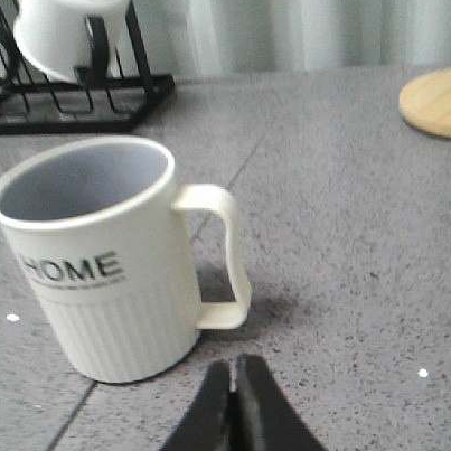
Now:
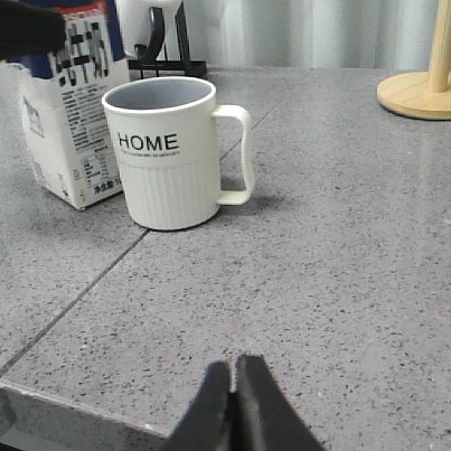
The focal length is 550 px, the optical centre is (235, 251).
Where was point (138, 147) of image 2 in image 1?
[55, 277]
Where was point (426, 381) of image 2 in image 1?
out of view
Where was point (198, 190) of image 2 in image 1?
[164, 322]
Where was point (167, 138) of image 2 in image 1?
[100, 260]
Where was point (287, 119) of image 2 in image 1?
[283, 152]
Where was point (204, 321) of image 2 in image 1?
out of view
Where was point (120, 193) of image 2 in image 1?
hidden
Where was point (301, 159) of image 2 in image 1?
[312, 222]
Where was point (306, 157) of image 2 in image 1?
[318, 217]
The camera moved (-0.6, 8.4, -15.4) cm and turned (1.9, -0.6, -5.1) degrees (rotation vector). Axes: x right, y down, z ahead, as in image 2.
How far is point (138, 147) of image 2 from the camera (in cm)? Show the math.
In image 1: (55, 277)
Lens distortion: small
With the camera's turn undone = (55, 277) rotated by (-1.9, 0.6, 5.1) degrees = (59, 279)
Parallax in y = 279 - 147 = 132 px
Pixels from centre = 279 - 251 = 28 px
Depth = (focal length * move down - pixels from centre * move ahead) / parallax = (550 * 8.4 - 28 * (-15.4)) / 132 = (4620 - (-431.2)) / 132 = 5051.2 / 132 = 38.3 cm
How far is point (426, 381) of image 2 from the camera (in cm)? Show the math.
In image 1: out of view, so can't triangulate
Depth ~ 28.3 cm
